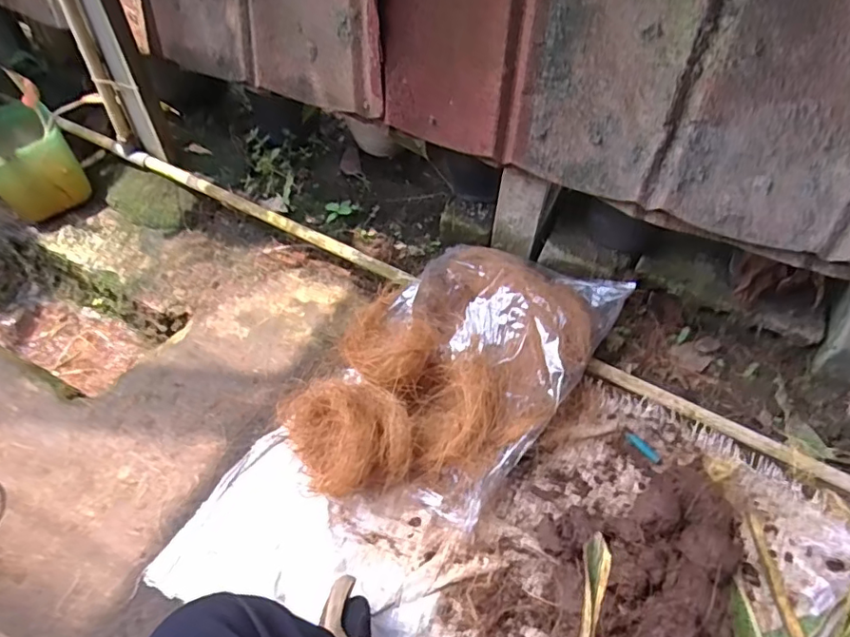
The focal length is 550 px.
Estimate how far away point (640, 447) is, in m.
0.762
